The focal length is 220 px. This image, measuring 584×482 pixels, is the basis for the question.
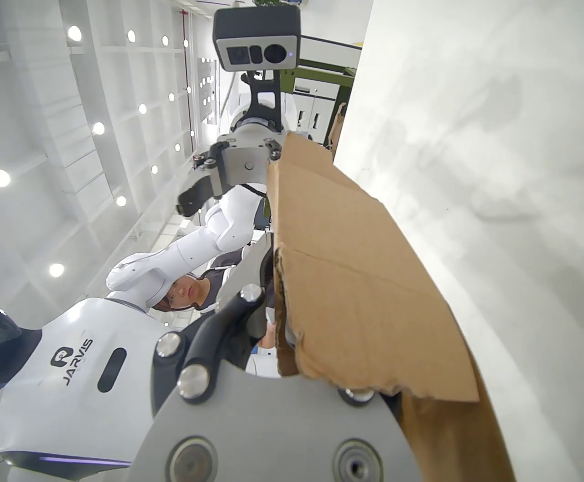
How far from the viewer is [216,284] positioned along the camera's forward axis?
3.132 ft

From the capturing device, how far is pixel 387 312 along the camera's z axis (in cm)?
7.2

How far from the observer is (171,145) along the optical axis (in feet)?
20.15

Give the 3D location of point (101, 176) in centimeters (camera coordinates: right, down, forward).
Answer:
(-374.5, -101.4, 431.5)

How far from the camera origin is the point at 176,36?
555.8 cm

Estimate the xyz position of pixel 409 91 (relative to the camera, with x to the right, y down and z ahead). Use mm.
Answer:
(188, -202, 309)

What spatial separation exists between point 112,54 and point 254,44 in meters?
5.99

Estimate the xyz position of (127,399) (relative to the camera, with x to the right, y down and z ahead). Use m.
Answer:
(-0.251, 0.278, 0.319)

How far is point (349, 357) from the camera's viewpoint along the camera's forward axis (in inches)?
2.34

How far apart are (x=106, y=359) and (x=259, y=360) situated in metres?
0.29

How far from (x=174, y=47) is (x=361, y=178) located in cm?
765.7

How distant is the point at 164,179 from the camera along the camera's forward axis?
614.7 centimetres

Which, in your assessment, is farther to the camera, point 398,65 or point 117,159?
point 117,159

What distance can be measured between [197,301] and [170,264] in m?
0.41

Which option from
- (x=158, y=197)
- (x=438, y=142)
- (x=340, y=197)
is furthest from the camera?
(x=158, y=197)

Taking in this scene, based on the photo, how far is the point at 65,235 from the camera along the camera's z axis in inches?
143.70

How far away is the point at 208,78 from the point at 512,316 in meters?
7.68

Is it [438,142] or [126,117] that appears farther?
[126,117]

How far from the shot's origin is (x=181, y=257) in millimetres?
542

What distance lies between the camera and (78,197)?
3832mm

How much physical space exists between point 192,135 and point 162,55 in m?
2.12

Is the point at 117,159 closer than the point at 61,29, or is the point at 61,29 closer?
the point at 61,29

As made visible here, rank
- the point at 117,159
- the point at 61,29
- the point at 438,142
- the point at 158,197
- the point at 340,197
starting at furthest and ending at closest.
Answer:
the point at 158,197, the point at 117,159, the point at 61,29, the point at 438,142, the point at 340,197
